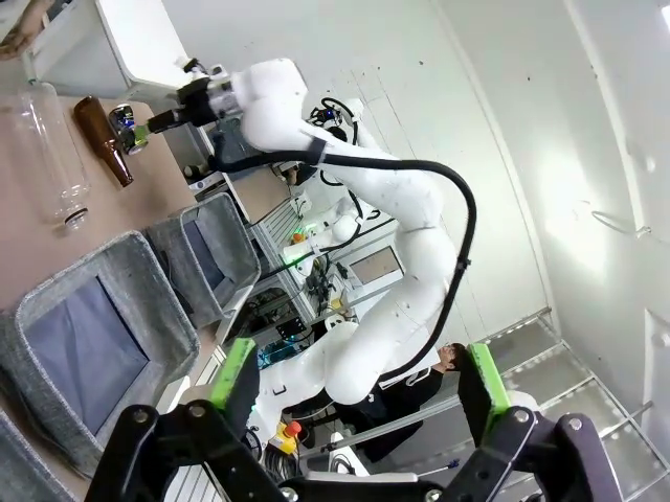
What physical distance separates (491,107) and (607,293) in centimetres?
187.4

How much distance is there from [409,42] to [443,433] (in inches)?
134.56

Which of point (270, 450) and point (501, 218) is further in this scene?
point (501, 218)

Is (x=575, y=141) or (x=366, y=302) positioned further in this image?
(x=575, y=141)

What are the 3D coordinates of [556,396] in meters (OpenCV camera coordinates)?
(2.028, 1.285, 2.907)

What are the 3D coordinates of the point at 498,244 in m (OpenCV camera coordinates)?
(1.575, -0.121, 3.427)

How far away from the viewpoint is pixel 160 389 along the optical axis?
503 millimetres

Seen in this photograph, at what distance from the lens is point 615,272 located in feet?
7.460

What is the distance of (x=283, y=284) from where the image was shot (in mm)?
1910

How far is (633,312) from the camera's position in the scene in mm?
2171

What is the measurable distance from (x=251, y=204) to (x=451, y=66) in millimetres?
2279

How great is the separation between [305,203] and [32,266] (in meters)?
2.492

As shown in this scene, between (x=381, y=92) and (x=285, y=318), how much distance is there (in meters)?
2.100

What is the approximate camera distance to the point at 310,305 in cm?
200.9

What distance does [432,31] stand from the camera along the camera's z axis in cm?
286.0

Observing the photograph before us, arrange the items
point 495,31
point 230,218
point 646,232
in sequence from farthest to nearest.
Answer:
point 495,31, point 646,232, point 230,218

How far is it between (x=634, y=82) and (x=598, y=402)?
2672 millimetres

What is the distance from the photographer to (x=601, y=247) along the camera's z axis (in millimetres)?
2341

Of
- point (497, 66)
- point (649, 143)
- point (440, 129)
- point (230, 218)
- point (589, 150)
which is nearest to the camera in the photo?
point (230, 218)

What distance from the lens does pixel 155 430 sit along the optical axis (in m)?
0.091

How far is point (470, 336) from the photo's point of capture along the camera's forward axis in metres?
3.708

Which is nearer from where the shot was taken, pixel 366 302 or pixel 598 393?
pixel 366 302

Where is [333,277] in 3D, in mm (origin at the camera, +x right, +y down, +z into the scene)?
(-11, 144, 2622)
